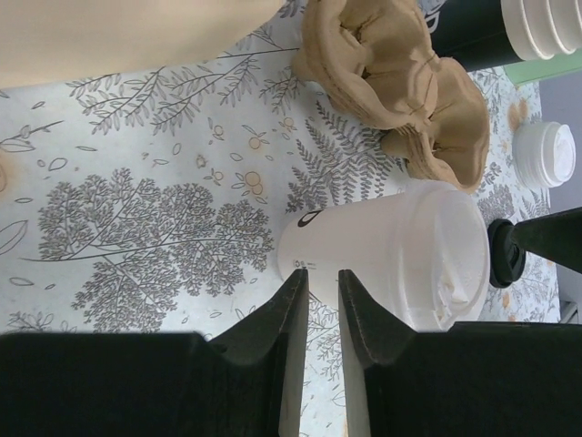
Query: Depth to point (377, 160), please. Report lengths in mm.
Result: 342 millimeters
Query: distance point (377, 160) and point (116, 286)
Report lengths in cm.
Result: 22.9 centimeters
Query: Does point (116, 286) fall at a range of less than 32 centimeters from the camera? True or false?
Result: True
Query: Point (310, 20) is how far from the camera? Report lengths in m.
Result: 0.236 meters
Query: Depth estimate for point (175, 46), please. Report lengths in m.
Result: 0.203 meters
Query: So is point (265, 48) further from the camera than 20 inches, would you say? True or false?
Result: False
